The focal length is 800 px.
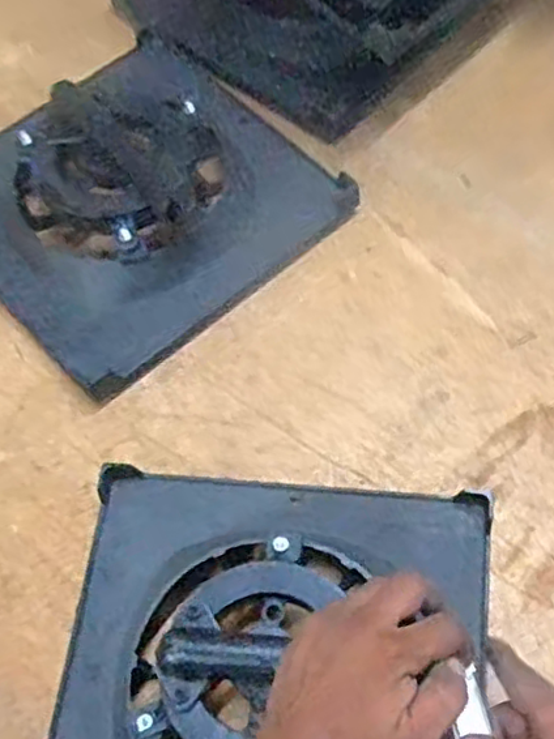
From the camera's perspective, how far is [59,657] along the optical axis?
573 millimetres

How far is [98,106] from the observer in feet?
2.391

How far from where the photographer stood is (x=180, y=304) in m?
0.705

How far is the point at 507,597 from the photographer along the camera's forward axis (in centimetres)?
56.1

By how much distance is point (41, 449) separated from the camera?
656mm

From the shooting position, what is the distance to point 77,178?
729mm

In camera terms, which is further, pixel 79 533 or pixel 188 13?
pixel 188 13

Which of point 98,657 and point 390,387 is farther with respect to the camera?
point 390,387

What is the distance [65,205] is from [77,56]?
256 millimetres

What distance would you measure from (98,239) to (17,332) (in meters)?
0.106

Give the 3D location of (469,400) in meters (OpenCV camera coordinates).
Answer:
(0.159, 0.026, 0.647)

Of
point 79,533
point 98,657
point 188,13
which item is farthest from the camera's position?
point 188,13

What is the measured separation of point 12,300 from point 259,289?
213mm

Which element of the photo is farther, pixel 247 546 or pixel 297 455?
pixel 297 455

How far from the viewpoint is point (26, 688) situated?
56.0 centimetres

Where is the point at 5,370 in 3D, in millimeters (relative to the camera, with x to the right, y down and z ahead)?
(-225, 4, 700)

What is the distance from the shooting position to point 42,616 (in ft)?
1.924

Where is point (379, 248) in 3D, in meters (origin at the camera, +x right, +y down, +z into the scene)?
(0.093, -0.105, 0.730)

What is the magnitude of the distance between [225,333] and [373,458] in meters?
0.173

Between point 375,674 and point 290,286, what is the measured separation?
1.313 ft

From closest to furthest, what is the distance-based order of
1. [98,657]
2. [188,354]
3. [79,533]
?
[98,657] < [79,533] < [188,354]

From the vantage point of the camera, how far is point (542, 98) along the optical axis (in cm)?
81.5

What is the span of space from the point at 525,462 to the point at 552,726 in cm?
27.2
